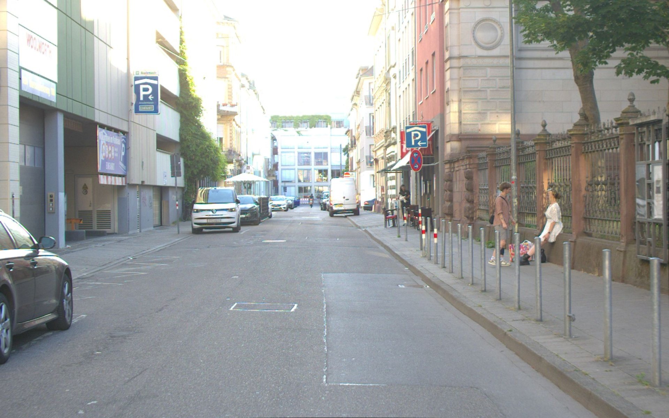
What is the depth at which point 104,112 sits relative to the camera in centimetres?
3936

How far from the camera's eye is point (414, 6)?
5934cm

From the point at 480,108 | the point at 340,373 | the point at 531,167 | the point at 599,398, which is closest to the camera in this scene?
the point at 599,398

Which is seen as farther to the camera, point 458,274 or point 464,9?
point 464,9

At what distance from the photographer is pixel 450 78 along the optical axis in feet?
138

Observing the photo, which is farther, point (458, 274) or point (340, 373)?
point (458, 274)

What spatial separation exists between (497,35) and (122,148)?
13.9 m

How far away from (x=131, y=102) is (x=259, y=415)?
122 ft

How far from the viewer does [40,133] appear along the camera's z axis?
32.5 meters

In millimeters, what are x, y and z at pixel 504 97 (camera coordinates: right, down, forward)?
(5781, -3589, 40030)

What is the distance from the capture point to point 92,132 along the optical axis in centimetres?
4405

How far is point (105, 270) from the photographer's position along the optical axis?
26.8 meters

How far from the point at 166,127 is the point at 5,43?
26161 mm

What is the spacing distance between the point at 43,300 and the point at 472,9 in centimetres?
2969

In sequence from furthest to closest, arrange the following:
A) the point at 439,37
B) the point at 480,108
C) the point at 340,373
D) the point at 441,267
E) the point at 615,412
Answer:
1. the point at 439,37
2. the point at 480,108
3. the point at 441,267
4. the point at 340,373
5. the point at 615,412

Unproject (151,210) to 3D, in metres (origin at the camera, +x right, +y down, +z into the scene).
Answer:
(-7.60, 0.22, 50.27)

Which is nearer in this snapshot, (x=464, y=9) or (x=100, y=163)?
(x=464, y=9)

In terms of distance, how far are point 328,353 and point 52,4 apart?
22617 mm

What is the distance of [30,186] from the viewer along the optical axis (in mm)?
28260

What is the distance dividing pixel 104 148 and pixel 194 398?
1517 inches

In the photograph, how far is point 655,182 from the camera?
1635 centimetres

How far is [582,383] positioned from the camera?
31.2 ft

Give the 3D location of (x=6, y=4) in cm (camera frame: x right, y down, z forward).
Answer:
(-743, -455, 2727)
